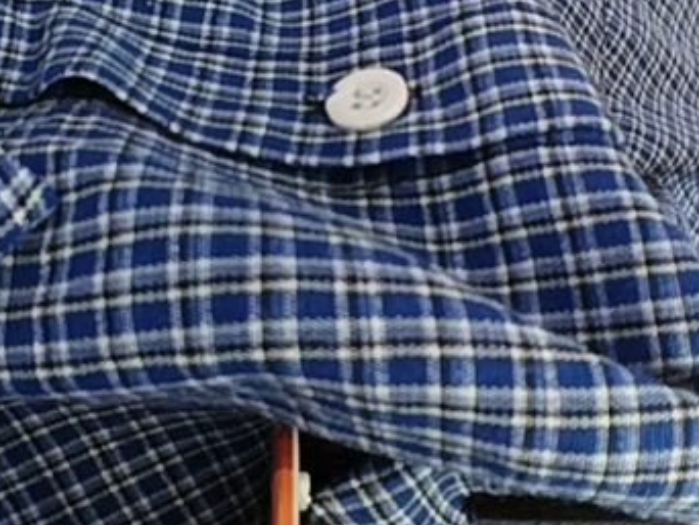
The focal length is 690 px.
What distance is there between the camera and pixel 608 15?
21.5 centimetres

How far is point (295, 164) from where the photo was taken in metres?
0.097

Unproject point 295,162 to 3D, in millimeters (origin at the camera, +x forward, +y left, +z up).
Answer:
(97, 8, 14)

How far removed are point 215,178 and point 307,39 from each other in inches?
1.51

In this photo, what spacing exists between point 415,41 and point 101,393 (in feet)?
0.225

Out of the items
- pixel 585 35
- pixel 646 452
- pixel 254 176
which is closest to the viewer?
pixel 646 452

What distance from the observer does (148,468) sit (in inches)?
4.26

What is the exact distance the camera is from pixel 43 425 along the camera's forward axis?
0.104 metres

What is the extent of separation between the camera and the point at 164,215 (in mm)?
76

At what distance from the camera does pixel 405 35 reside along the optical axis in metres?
0.104

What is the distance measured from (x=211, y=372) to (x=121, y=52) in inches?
2.21

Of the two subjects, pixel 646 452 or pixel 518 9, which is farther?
pixel 518 9

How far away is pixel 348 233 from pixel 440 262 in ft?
0.061

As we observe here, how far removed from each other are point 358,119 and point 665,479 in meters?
0.065

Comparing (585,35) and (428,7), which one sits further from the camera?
(585,35)

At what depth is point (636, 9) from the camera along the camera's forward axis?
22.9 cm

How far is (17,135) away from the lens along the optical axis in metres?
0.086

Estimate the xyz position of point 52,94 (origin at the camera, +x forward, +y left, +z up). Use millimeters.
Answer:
(96, 45, 25)

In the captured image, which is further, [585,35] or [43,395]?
[585,35]

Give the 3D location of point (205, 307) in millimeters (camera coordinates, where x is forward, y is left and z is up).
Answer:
(71, 15, -5)

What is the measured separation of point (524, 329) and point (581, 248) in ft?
0.058

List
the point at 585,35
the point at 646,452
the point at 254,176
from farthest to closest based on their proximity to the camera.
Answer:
the point at 585,35, the point at 254,176, the point at 646,452

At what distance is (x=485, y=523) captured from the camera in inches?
4.63
